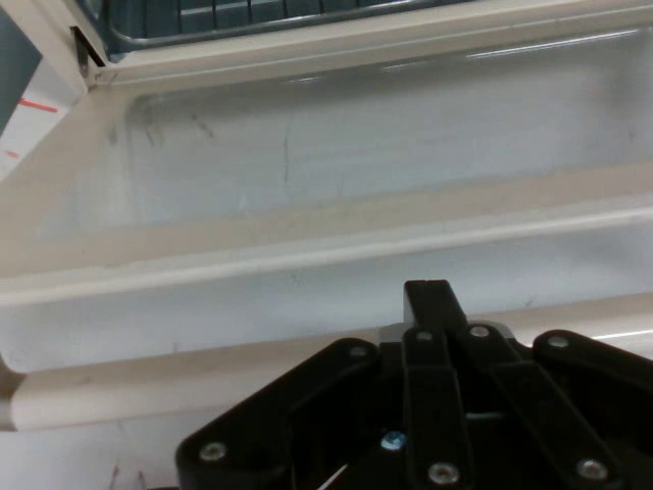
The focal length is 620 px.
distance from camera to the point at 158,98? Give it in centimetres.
44 cm

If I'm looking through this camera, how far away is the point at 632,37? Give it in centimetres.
43 cm

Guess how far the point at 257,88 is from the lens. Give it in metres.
0.44 m

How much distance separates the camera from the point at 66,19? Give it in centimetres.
38 cm

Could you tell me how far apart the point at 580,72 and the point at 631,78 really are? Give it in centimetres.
3 cm

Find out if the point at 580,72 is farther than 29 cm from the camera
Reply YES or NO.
YES

